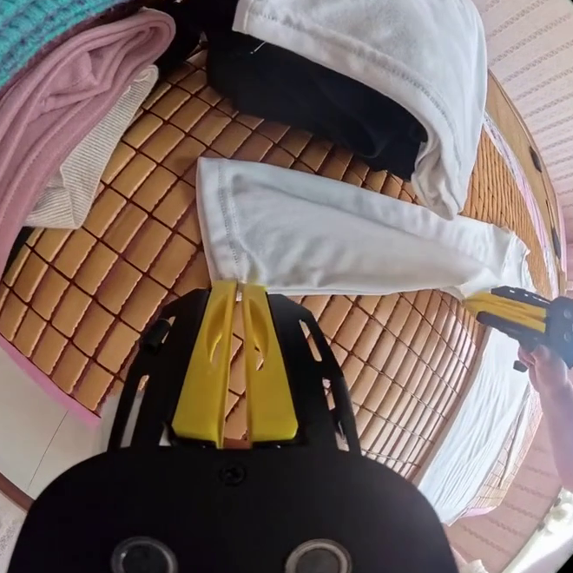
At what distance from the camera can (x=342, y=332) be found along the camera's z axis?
22.9 cm

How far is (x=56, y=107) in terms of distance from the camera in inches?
3.26

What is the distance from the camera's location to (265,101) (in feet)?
0.558

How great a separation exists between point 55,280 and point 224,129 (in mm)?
199

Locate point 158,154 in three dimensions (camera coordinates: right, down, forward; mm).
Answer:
(-105, -113, 170)

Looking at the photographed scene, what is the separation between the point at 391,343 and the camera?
255mm

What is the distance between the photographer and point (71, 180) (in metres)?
0.123

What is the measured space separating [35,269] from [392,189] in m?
0.372

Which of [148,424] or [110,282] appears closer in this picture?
[148,424]

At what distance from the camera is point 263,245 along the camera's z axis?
0.655 feet

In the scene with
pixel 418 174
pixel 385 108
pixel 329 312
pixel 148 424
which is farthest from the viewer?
pixel 329 312

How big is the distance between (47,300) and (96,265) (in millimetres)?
54

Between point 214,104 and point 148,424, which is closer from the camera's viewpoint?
point 148,424

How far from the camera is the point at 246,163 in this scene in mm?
195

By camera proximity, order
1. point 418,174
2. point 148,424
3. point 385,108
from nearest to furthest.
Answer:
point 148,424 → point 385,108 → point 418,174

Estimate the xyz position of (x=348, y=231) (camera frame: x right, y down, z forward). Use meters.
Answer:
(0.059, -0.051, 0.225)

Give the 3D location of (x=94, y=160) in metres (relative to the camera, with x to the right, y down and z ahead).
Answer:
(-0.143, -0.099, 0.133)

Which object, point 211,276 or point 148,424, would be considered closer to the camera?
point 148,424

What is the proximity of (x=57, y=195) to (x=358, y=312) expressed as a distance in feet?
0.909

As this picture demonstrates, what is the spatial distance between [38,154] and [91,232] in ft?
0.251

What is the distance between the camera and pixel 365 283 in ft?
0.753

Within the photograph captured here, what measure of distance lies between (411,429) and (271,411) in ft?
1.024

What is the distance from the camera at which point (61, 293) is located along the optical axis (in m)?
0.137
